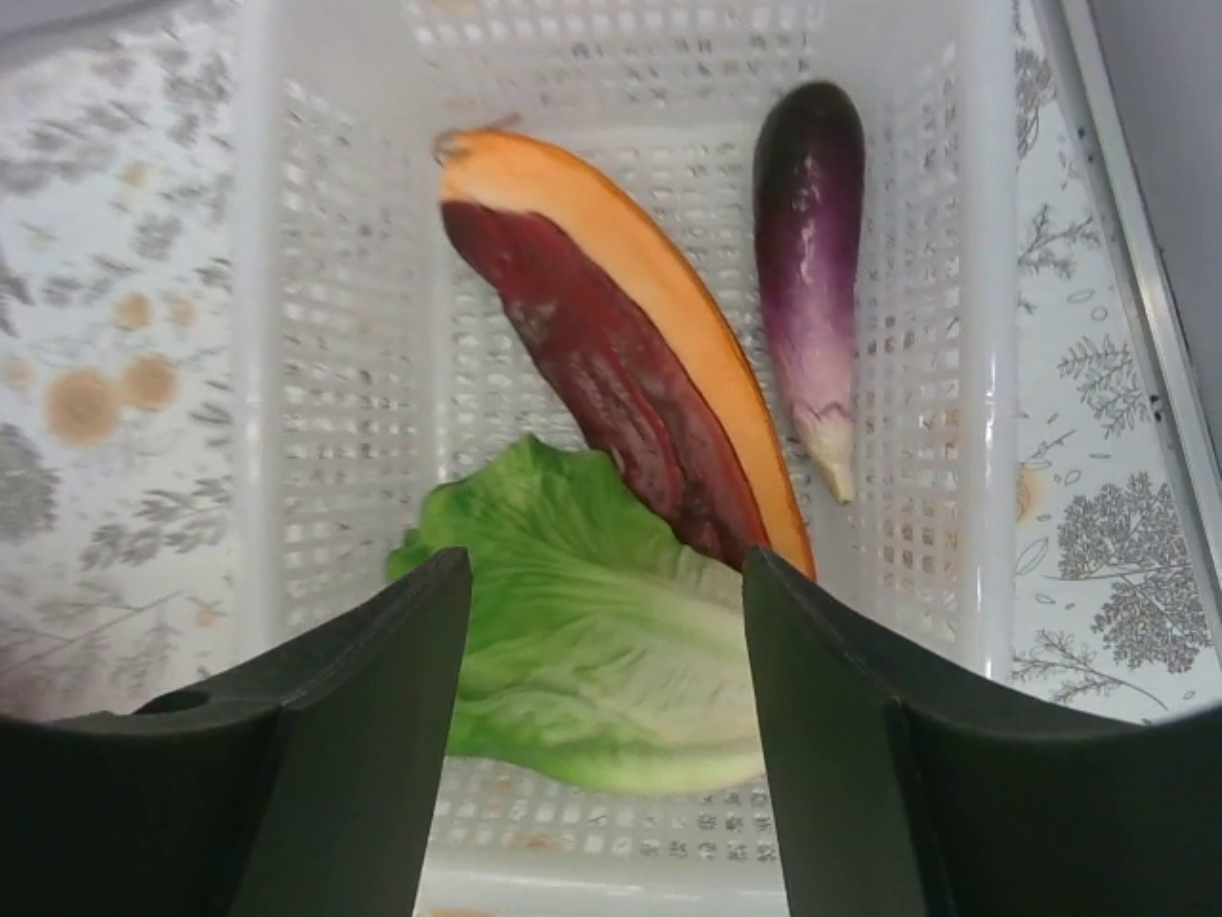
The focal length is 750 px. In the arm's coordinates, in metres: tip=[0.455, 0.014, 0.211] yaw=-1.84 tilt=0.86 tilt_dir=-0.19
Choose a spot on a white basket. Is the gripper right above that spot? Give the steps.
White basket: at (268, 287)
Spot straight below the gripper: (649, 507)
Gap right in the picture ≈ -0.133 m
Gap up in the picture ≈ 0.081 m
Picture right, in the arm's axes = (cos(yaw), sin(yaw)) = (cos(-1.84), sin(-1.84)) = (-0.266, -0.964)
Picture up, in the arm's axes = (-sin(yaw), cos(yaw)) = (0.964, -0.266)
Move = gap right × picture right + gap up × picture up = -0.133 × (-0.266, -0.964) + 0.081 × (0.964, -0.266) = (0.113, 0.107) m
Goal = tip + move = (0.455, 0.014) + (0.113, 0.107) = (0.568, 0.121) m
Distance to move = √(0.113² + 0.107²) = 0.156 m
Lined up (within 0.02 m)? 0.156 ≥ 0.02, so no
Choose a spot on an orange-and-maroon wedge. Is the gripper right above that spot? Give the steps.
Orange-and-maroon wedge: at (611, 363)
Spot straight below the gripper: (649, 507)
Gap right in the picture ≈ -0.018 m
Gap up in the picture ≈ 0.060 m
Picture right, in the arm's axes = (cos(yaw), sin(yaw)) = (cos(-1.84), sin(-1.84)) = (-0.266, -0.964)
Picture up, in the arm's axes = (-sin(yaw), cos(yaw)) = (0.964, -0.266)
Move = gap right × picture right + gap up × picture up = -0.018 × (-0.266, -0.964) + 0.060 × (0.964, -0.266) = (0.063, 0.001) m
Goal = tip + move = (0.455, 0.014) + (0.063, 0.001) = (0.518, 0.015) m
Distance to move = √(0.063² + 0.001²) = 0.063 m
Lined up (within 0.02 m)? 0.063 ≥ 0.02, so no
